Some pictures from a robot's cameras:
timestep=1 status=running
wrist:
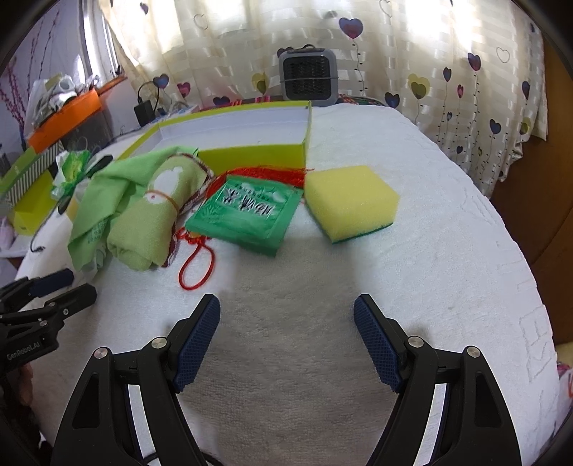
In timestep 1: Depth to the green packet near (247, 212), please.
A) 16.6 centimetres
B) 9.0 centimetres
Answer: A) 16.6 centimetres
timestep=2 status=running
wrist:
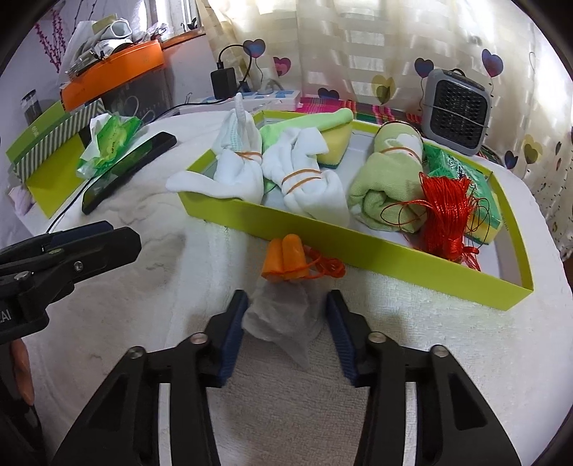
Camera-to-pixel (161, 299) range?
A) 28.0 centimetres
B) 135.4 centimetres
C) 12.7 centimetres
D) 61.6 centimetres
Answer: C) 12.7 centimetres
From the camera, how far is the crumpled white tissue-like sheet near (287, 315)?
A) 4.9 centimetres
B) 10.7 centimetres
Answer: B) 10.7 centimetres
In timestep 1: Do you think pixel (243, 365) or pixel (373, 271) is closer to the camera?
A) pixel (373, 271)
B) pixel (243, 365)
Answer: B) pixel (243, 365)
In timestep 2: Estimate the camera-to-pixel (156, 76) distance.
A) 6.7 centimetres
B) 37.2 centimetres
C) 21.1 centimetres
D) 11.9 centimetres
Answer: B) 37.2 centimetres
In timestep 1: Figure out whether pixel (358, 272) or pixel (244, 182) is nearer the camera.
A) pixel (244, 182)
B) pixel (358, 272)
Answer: B) pixel (358, 272)
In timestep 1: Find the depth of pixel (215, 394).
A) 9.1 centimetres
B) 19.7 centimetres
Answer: A) 9.1 centimetres
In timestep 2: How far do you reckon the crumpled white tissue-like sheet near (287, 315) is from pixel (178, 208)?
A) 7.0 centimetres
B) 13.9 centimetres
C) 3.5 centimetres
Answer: B) 13.9 centimetres
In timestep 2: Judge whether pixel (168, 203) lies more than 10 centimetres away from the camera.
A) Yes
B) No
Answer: A) Yes
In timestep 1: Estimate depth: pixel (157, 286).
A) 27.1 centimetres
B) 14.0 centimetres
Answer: B) 14.0 centimetres
